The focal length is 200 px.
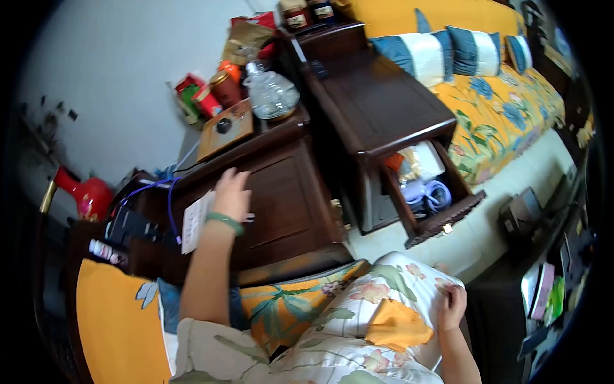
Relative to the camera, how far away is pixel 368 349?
0.24 meters

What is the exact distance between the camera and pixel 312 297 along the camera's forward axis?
20.15 inches

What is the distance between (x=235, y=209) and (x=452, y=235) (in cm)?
94.4

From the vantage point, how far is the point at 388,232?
0.87m

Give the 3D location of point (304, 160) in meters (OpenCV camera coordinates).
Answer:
(0.006, -0.057, 0.464)

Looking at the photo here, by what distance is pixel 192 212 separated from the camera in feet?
1.56

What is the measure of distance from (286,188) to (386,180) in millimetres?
252

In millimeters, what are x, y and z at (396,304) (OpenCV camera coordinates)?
(221, 279, 356)

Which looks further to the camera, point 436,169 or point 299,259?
point 299,259

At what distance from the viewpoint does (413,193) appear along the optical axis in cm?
42.5

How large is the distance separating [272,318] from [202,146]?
638 mm

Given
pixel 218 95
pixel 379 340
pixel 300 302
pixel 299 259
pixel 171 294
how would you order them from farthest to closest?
pixel 218 95 > pixel 299 259 > pixel 300 302 > pixel 171 294 > pixel 379 340

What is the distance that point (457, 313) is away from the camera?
262mm

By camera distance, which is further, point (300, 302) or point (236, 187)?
point (300, 302)

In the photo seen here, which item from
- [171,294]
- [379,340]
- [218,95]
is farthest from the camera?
[218,95]

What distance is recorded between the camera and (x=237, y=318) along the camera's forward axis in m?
0.51

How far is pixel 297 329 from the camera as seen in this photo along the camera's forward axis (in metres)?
0.47

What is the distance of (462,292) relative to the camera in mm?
287

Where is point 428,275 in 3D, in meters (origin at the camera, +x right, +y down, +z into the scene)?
(0.324, 0.230, 0.383)

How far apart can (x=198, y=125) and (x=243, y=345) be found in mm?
986

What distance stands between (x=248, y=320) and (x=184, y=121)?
0.96 m

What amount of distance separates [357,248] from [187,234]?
0.78m

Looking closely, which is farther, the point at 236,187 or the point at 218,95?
the point at 218,95
